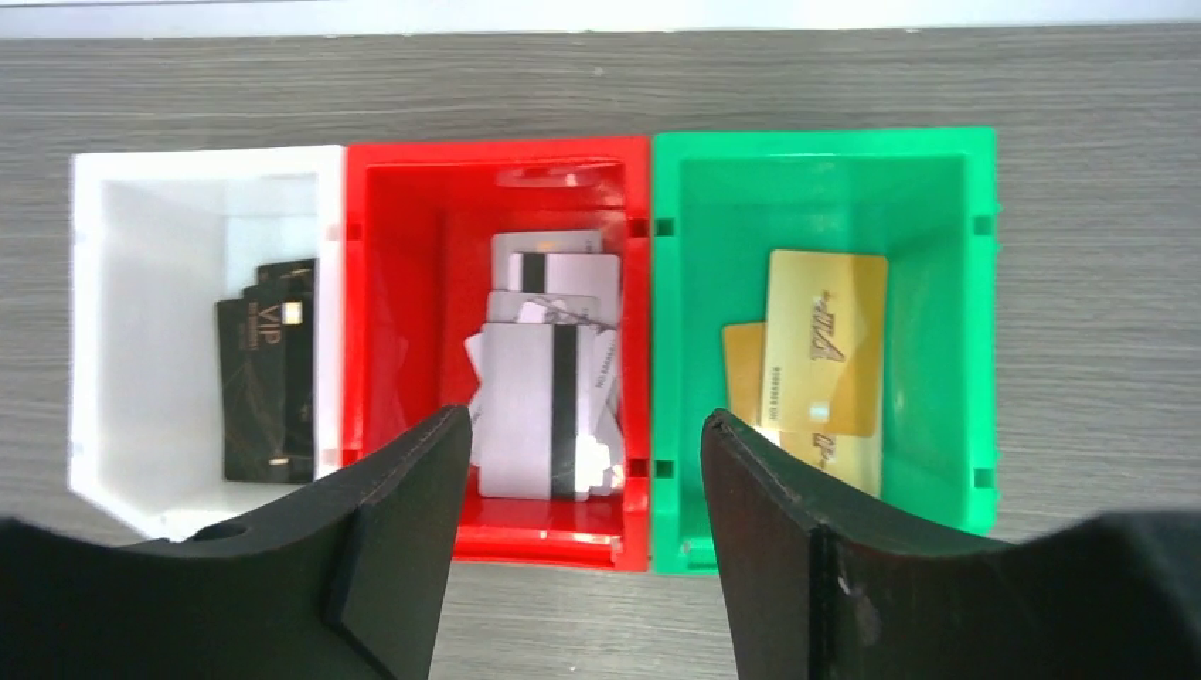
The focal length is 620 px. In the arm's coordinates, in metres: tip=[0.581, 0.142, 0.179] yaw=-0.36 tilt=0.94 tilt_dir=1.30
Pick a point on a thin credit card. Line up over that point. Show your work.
Thin credit card: pixel (823, 346)
Going straight down, the gripper lands at: (620, 405)
Offset right in the image: about 0.095 m
Offset up in the image: about 0.028 m
Image right, in the arm's axes = (cos(yaw), sin(yaw)) = (cos(-0.36), sin(-0.36)) = (0.936, -0.352)
Image up, in the arm's axes = (-sin(yaw), cos(yaw)) = (0.352, 0.936)
Move = offset right * image right + offset up * image up = 0.095 * (0.936, -0.352) + 0.028 * (0.352, 0.936) = (0.099, -0.007) m
Target = tip + move = (0.581, 0.142) + (0.099, -0.007) = (0.680, 0.135) m
Length of the move = sqrt(0.099^2 + (-0.007)^2) = 0.099 m
Lined up before the move (within 0.02 m)? 0.099 >= 0.02, so no
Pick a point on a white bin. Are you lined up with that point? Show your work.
White bin: pixel (186, 216)
Going straight down, the gripper lands at: (620, 405)
Offset right in the image: about -0.210 m
Offset up in the image: about 0.092 m
Image right, in the arm's axes = (cos(yaw), sin(yaw)) = (cos(-0.36), sin(-0.36)) = (0.936, -0.352)
Image up, in the arm's axes = (-sin(yaw), cos(yaw)) = (0.352, 0.936)
Move = offset right * image right + offset up * image up = -0.210 * (0.936, -0.352) + 0.092 * (0.352, 0.936) = (-0.164, 0.160) m
Target = tip + move = (0.581, 0.142) + (-0.164, 0.160) = (0.417, 0.302) m
Length of the move = sqrt((-0.164)^2 + 0.160^2) = 0.229 m
Lined up (within 0.02 m)? 0.229 >= 0.02, so no
